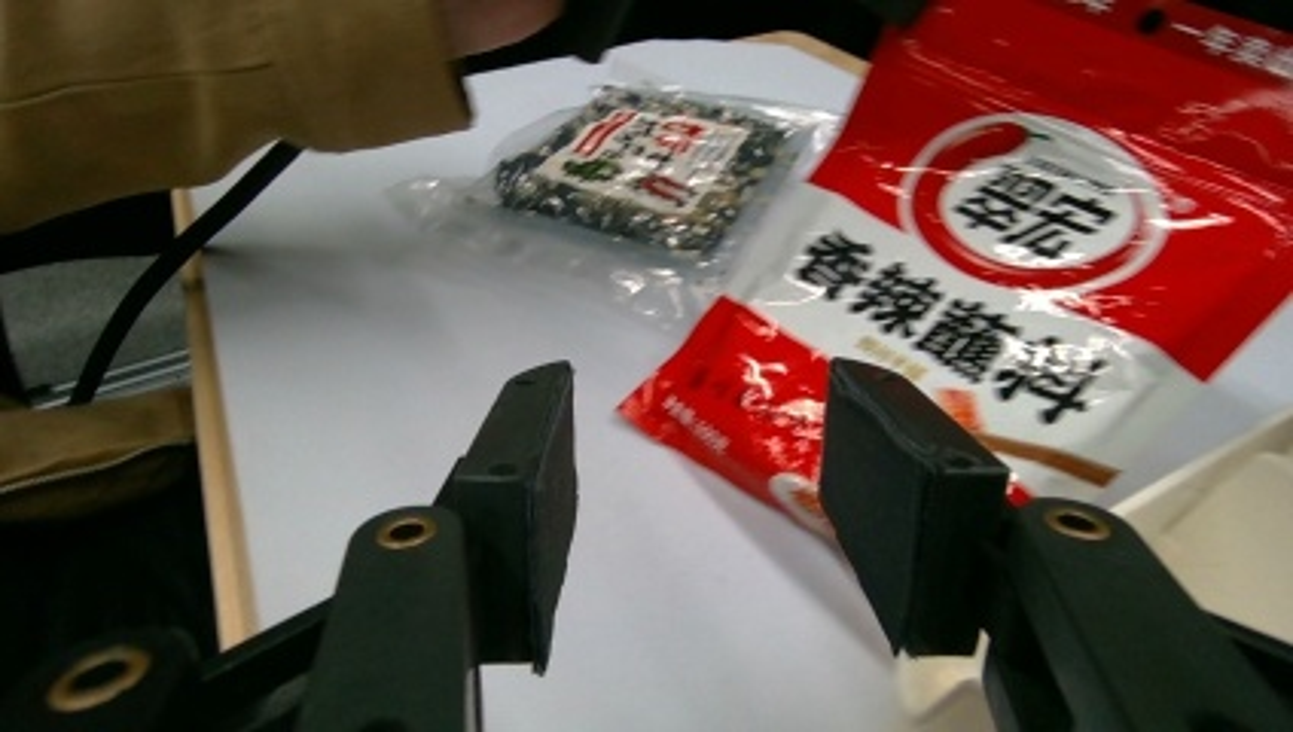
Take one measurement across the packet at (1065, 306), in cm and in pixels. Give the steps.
True span ≈ 15.1 cm
Edges: (836, 141), (1190, 396)
Span in the image = √((1190 - 836)² + (396 - 141)²) = 436 px
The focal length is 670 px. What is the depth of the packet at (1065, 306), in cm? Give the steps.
Distance = focal length × true span / span in the image = 670 × 15.1 / 436 = 23.2 cm
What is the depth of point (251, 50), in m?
0.266
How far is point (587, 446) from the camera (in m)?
0.268
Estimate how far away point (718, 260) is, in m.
0.346
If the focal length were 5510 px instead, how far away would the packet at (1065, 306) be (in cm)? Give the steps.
Distance = focal length × true span / span in the image = 5510 × 15.1 / 436 = 190.8 cm
